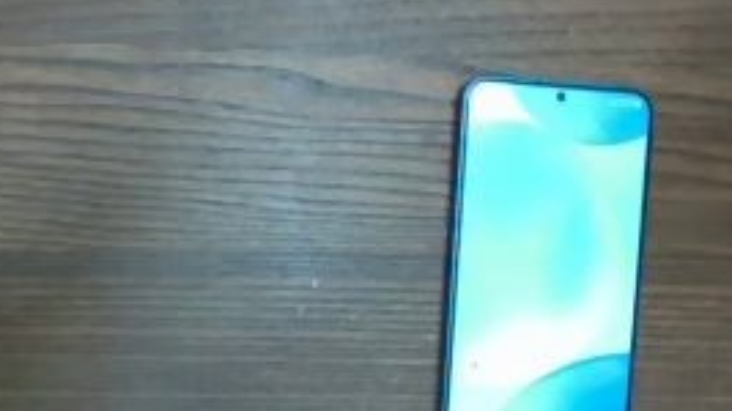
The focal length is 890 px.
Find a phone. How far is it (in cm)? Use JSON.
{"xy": [555, 135], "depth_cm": 33.4}
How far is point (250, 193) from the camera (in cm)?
32.9
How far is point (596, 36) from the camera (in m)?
0.343
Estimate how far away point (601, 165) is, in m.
0.337
